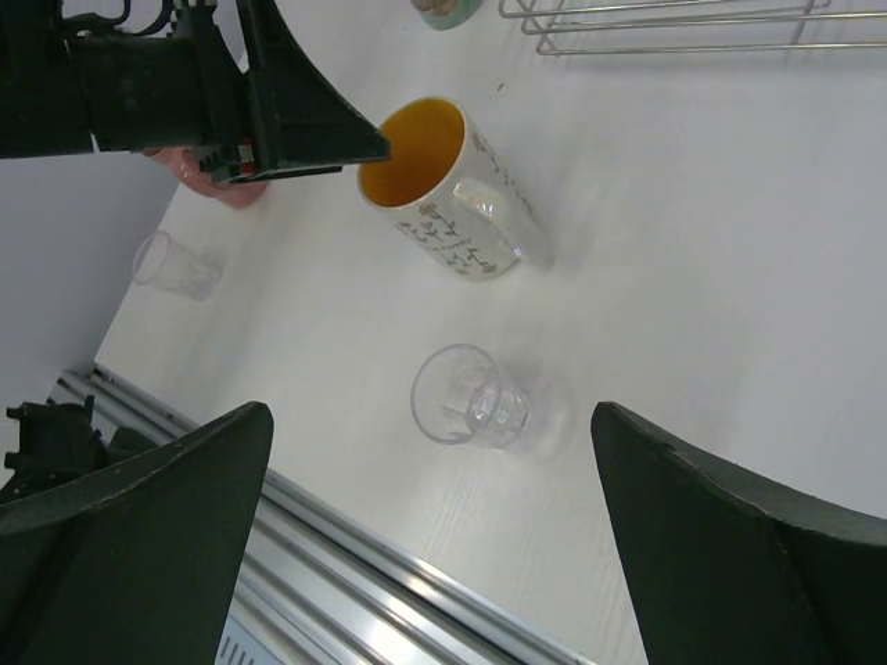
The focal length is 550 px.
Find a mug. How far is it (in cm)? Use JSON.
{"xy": [445, 187], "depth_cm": 33.5}
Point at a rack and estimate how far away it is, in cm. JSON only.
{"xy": [568, 27], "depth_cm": 47.8}
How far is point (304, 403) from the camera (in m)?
0.49
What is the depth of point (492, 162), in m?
0.36
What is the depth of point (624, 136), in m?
0.41
